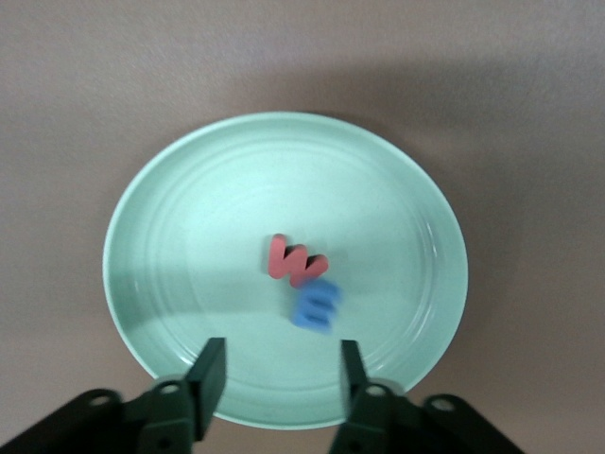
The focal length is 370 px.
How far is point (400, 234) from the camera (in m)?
0.21
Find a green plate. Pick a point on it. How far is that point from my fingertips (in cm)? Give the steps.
Where the fingertips would meet: pixel (282, 369), depth ~ 16.4 cm
Green plate: pixel (312, 179), depth ~ 19.8 cm
Ahead = object depth - fingertip depth = 19.8 - 16.4 = 3.4 cm
Right of the fingertips ~ 1.4 cm
Down from the fingertips ~ -9.0 cm
Straight-line distance = sqrt(ahead**2 + right**2 + down**2) = sqrt(3.4**2 + 1.4**2 + (-9.0)**2) = 9.7 cm
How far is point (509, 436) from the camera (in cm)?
28.0
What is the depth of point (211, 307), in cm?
23.2
